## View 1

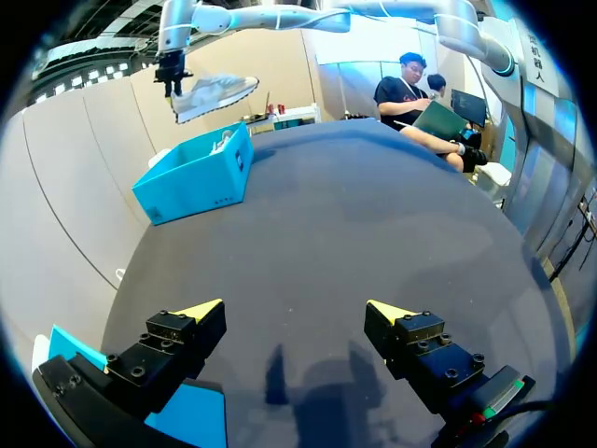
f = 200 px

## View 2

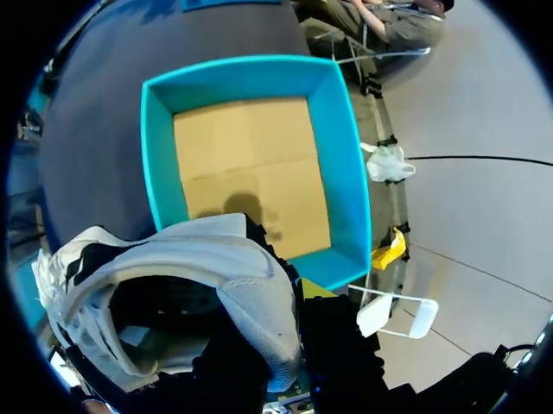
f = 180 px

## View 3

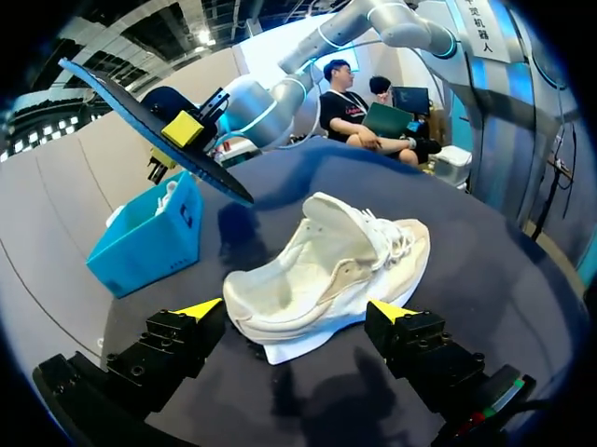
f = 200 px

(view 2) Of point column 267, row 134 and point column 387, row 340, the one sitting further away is point column 387, row 340.
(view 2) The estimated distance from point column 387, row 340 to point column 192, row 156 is 2415 mm.
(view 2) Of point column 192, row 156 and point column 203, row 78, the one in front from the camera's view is point column 203, row 78.
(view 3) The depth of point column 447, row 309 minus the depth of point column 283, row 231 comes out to -221 mm.
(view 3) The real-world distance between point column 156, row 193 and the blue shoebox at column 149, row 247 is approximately 357 mm.
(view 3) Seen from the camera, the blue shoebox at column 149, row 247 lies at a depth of 330 mm.
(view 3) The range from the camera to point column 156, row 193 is 577 mm.
